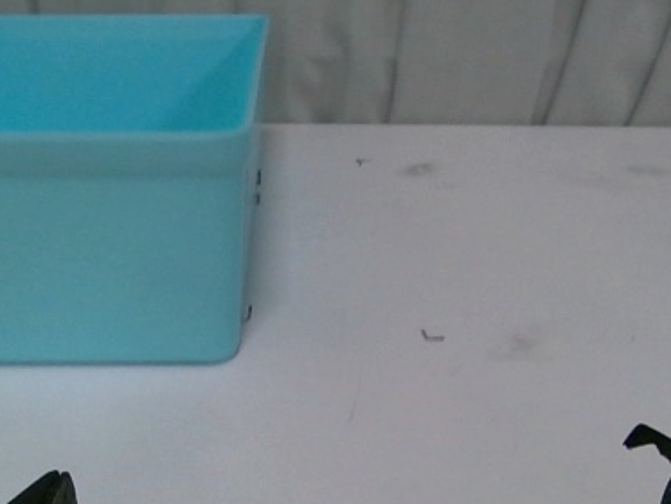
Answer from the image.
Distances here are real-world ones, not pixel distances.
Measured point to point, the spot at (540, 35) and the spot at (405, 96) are 12.2 cm apart.
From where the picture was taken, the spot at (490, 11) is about 62.3 cm away.
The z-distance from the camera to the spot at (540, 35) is 63.7 cm.
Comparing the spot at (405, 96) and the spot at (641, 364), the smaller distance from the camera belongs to the spot at (641, 364).
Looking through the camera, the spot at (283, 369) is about 35.0 cm away.
